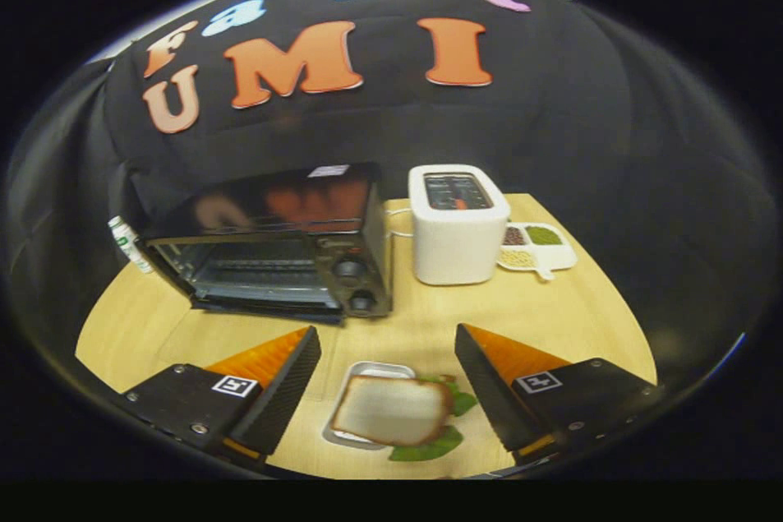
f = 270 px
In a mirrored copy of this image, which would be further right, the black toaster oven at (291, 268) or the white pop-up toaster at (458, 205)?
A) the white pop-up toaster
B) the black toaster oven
B) the black toaster oven
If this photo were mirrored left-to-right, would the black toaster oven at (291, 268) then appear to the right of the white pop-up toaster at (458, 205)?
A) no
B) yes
B) yes
